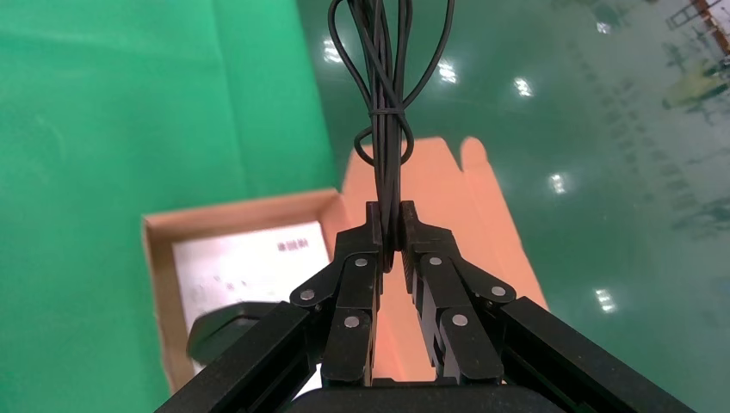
I want to know how far the point at (458, 214) is from the camera. No need to be exact. Reply in plain English.
=> It's about 18 inches away.
depth of the point at (364, 309)
No need to be exact. Reply in plain English.
=> Looks like 4 inches.
please estimate depth for the point at (160, 335)
No need to be exact. Reply in plain English.
=> It's 12 inches away.
What is the distance between the point at (467, 372) and the point at (92, 103), measured point to point? No need to be exact. Reply in plain English.
=> Straight line: 16 inches.
Is the distance from the camera to the point at (327, 132) smaller than the distance from the camera to the point at (475, 277)?
=> Nope
